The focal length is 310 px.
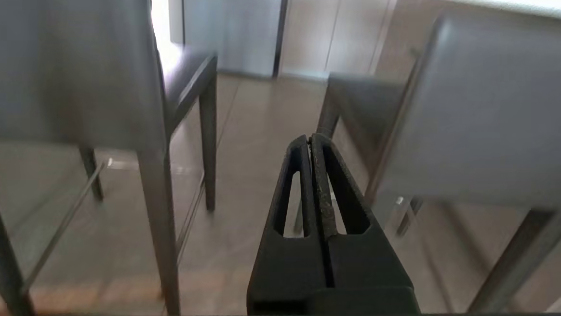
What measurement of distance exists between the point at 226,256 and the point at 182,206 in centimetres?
27.6

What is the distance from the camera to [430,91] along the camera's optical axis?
1.238ft

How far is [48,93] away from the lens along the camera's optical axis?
420 mm

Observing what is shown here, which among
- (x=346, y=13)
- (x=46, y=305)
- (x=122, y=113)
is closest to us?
(x=122, y=113)

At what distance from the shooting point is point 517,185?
18.42 inches

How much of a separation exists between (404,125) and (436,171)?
4.01 inches

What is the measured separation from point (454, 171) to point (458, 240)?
87.5 centimetres

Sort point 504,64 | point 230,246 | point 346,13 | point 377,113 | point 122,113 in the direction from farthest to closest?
point 346,13 > point 230,246 > point 377,113 > point 122,113 > point 504,64

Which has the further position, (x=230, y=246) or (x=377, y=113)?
(x=230, y=246)

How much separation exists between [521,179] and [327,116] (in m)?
0.464

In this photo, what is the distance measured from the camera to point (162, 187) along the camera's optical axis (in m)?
0.528

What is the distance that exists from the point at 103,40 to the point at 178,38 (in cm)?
192.9

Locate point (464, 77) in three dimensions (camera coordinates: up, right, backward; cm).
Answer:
(9.8, 22.3, -36.6)

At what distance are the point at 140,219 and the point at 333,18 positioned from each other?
179.4 centimetres

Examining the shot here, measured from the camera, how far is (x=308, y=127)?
1736 millimetres

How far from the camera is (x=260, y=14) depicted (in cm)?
200.8

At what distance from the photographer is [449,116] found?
0.396 m

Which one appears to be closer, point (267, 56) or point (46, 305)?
point (46, 305)

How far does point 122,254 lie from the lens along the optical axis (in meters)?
0.937

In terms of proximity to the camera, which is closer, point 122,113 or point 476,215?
point 122,113

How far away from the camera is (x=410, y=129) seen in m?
0.409

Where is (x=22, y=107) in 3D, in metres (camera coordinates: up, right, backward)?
(0.070, -0.359, -0.432)

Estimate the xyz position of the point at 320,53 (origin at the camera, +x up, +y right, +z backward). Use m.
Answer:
(0.770, 0.299, -2.265)
